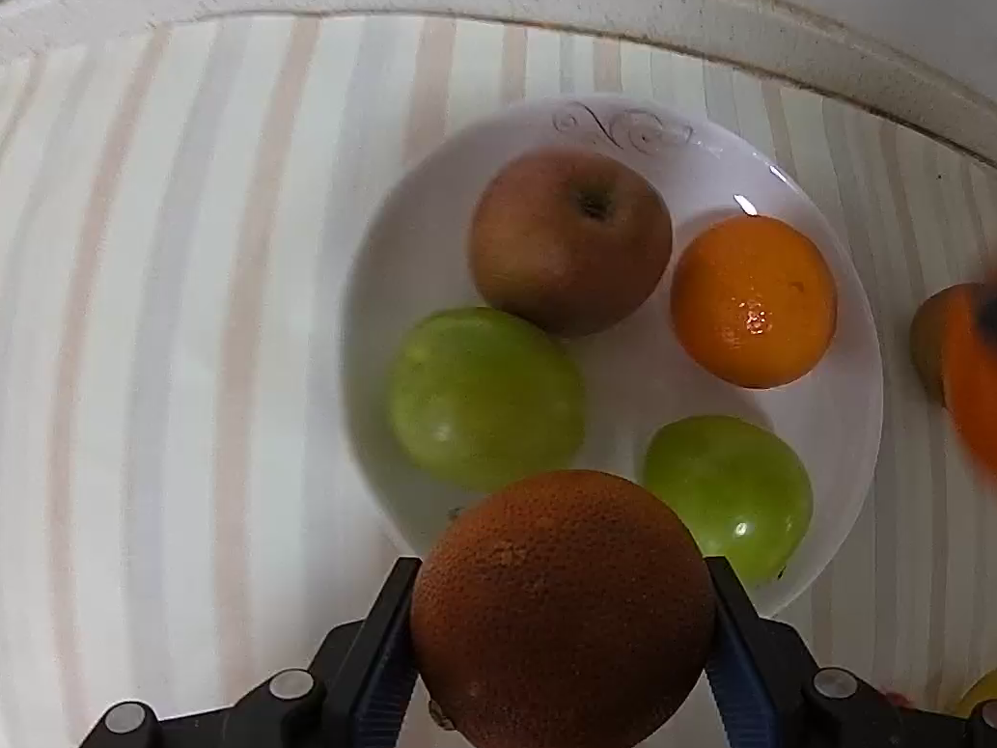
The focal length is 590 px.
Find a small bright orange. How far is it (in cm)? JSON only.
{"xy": [752, 298], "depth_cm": 18.5}
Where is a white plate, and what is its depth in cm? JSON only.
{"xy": [854, 376], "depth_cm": 22.4}
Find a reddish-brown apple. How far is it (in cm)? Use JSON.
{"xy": [569, 240], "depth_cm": 15.8}
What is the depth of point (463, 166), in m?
0.20
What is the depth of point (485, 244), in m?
0.17
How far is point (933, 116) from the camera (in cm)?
29.0
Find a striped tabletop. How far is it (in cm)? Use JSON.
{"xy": [120, 337], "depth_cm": 18.2}
